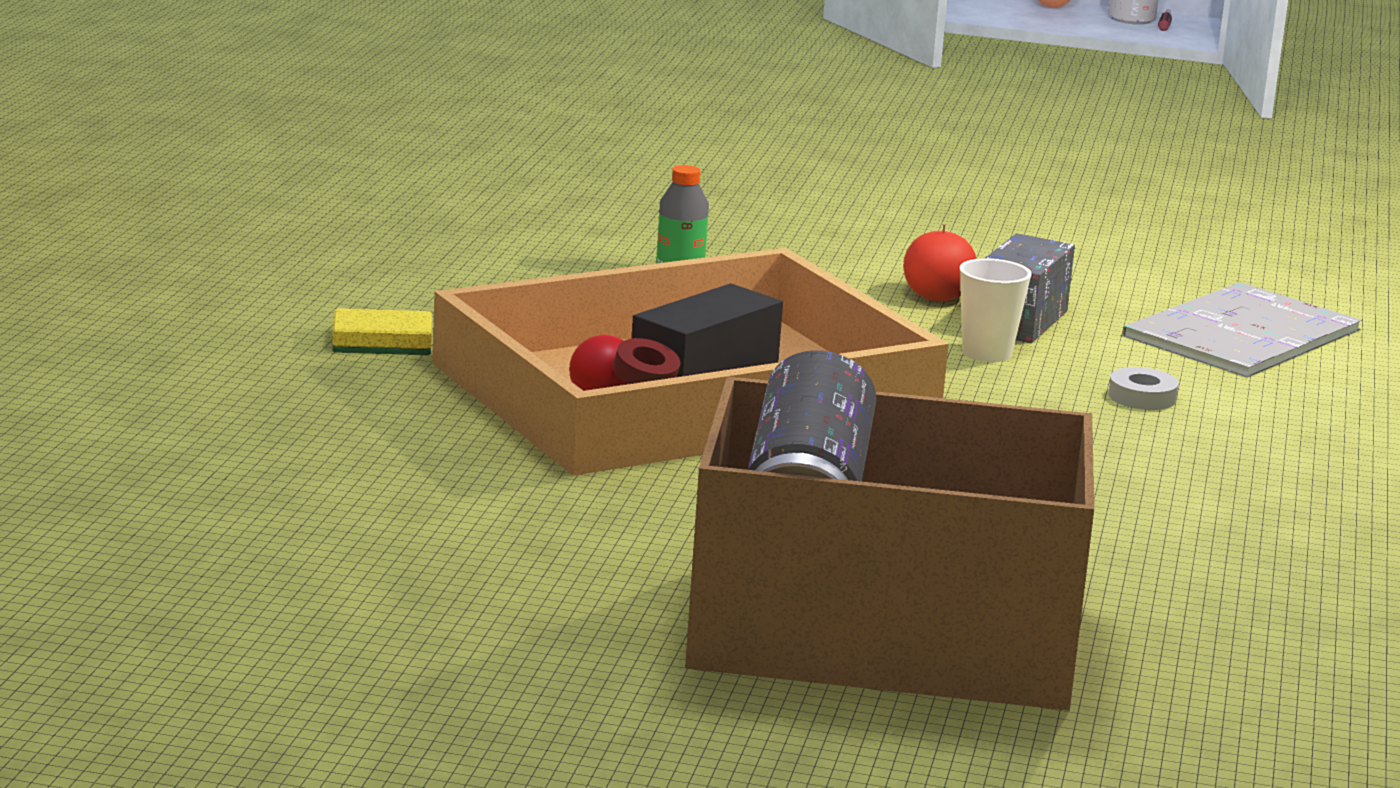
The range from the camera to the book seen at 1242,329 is 3.08 m.
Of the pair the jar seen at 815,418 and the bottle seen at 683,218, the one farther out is the bottle.
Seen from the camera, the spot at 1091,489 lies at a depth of 2.24 m.
